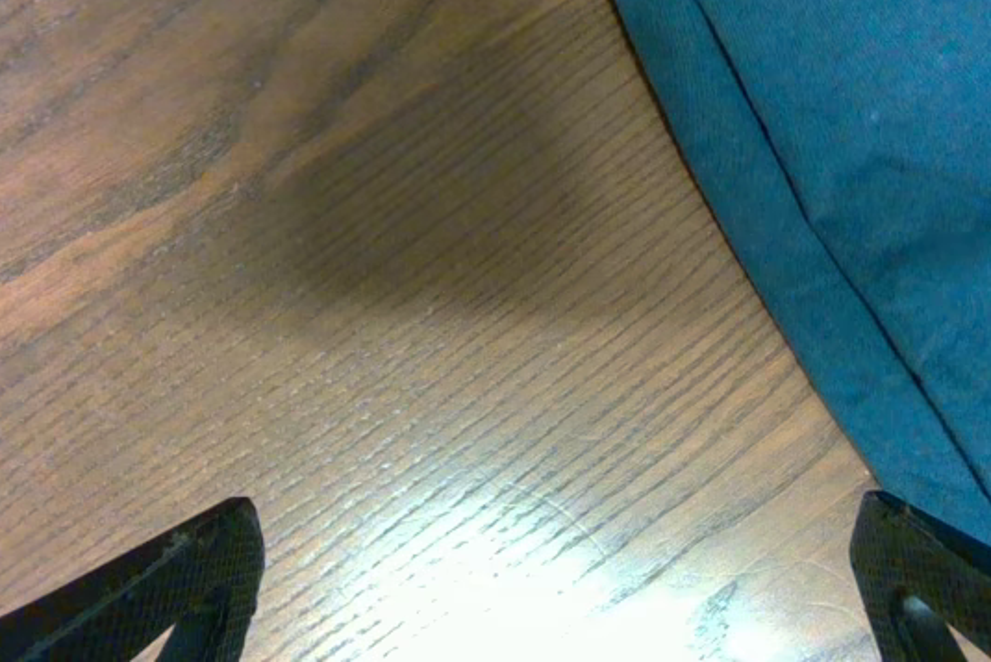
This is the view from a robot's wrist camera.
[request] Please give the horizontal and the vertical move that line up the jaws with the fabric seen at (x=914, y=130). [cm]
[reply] right: 10.9, up: 5.0
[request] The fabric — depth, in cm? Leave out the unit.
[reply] 18.1
